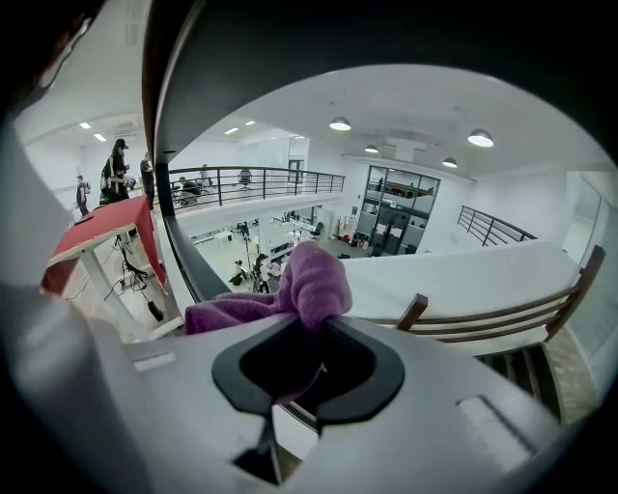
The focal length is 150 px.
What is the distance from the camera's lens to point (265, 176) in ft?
11.89

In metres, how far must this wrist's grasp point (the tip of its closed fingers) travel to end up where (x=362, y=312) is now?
2.06

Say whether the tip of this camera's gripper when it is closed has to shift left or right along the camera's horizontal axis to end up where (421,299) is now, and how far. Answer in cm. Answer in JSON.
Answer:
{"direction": "right", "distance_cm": 113.1}

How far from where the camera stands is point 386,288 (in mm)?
1551

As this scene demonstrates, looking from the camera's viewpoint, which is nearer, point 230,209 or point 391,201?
point 230,209

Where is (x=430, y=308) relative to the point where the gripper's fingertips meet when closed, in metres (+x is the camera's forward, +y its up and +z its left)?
(1.150, -0.680, -1.286)

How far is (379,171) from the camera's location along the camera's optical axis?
6452mm

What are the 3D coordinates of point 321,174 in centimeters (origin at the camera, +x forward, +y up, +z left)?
(543.4, 267.4, -30.0)

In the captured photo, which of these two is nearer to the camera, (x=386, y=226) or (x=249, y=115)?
(x=249, y=115)

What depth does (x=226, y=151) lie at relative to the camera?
6.22 m

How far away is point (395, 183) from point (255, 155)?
271.79 inches

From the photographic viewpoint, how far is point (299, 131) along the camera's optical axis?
3.81m

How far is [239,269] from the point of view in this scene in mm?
4888

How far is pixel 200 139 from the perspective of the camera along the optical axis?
490.6 centimetres

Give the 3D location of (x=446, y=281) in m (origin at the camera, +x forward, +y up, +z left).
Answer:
(1.120, -0.397, -1.327)

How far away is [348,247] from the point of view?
7690 millimetres

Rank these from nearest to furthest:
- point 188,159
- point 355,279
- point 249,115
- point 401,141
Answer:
point 355,279 < point 249,115 < point 401,141 < point 188,159

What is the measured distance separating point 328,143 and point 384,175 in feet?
10.52

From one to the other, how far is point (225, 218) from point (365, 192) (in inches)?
258.93

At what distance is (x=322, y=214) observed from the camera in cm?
832.7

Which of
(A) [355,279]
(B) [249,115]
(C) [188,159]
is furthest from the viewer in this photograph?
(C) [188,159]

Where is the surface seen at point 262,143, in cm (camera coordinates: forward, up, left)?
(572.9, 453.0, 236.0)

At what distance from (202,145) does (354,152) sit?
7.37 m

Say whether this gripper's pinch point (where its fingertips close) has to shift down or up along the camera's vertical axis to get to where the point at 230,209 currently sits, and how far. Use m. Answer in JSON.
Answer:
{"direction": "up", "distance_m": 0.764}

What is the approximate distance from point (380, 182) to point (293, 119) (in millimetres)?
5127

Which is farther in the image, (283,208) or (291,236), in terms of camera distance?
(291,236)

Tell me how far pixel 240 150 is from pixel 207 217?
6.33 meters
